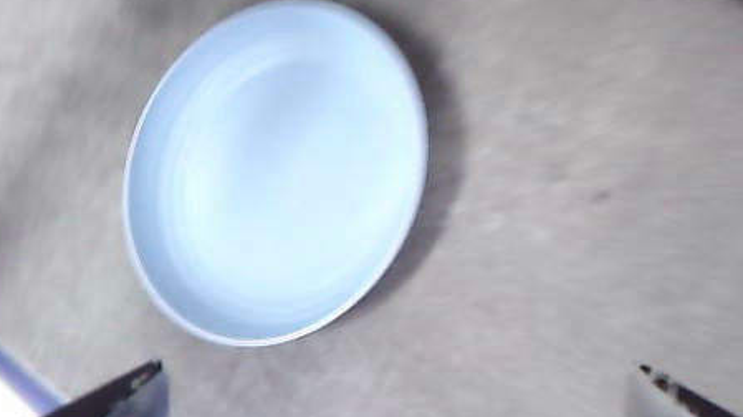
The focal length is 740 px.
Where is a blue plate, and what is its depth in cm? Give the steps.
Position in the image: (278, 156)
Opposite edges: (194, 333), (355, 12)
Size in the image = sqrt((355 - 194)^2 + (333 - 12)^2) = 359 px
True size ≈ 20.0 cm
Distance from the camera = focal length * true size / size in the image = 740 * 20.0 / 359 = 41.2 cm
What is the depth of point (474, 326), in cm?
37.8
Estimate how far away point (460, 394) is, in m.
0.375
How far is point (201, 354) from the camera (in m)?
0.445
